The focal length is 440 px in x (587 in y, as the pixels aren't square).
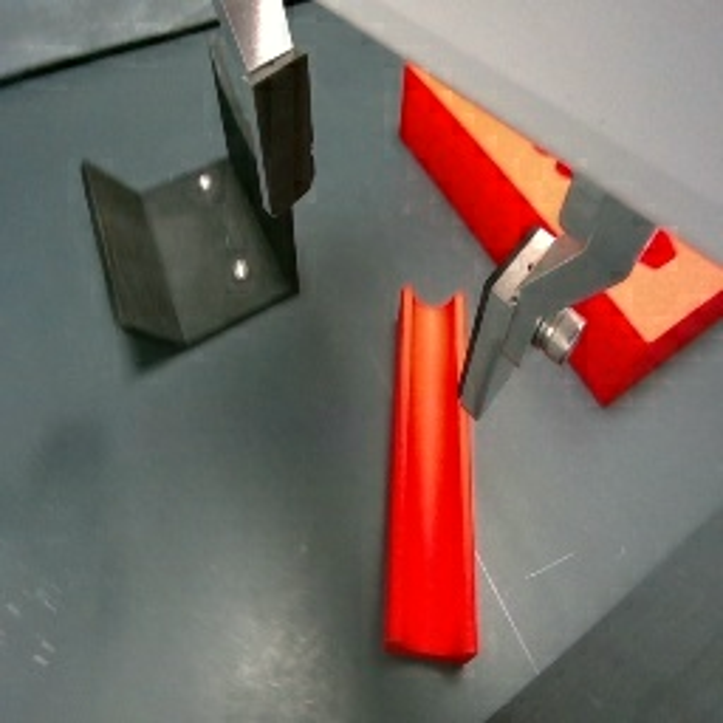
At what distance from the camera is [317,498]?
233 mm

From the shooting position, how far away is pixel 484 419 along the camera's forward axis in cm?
25.6

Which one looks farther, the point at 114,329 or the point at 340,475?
the point at 114,329

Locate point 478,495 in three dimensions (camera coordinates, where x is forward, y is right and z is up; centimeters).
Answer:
(23.5, 6.7, -5.4)

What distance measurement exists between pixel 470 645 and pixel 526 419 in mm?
110

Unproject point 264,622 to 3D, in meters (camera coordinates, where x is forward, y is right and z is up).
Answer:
(0.206, -0.042, -0.092)

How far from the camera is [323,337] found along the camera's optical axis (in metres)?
0.28

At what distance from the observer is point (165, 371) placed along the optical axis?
26.6 cm

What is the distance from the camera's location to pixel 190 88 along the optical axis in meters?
0.40

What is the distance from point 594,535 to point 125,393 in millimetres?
267

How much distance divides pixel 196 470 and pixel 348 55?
339mm

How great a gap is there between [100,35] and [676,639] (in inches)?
21.16

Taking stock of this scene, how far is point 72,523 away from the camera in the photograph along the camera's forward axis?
224mm

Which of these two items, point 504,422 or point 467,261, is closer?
point 504,422

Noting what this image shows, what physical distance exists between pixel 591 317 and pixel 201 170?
28.1 cm

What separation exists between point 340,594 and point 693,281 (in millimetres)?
227

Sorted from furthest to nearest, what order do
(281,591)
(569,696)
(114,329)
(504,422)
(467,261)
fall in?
(467,261) → (114,329) → (504,422) → (281,591) → (569,696)

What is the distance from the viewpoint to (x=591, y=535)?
8.93 inches

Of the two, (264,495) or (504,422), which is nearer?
(264,495)

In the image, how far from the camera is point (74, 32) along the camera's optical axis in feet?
1.32

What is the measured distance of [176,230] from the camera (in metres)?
0.31

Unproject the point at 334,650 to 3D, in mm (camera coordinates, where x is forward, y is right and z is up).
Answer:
(201, -9, -100)

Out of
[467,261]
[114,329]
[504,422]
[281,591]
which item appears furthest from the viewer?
[467,261]
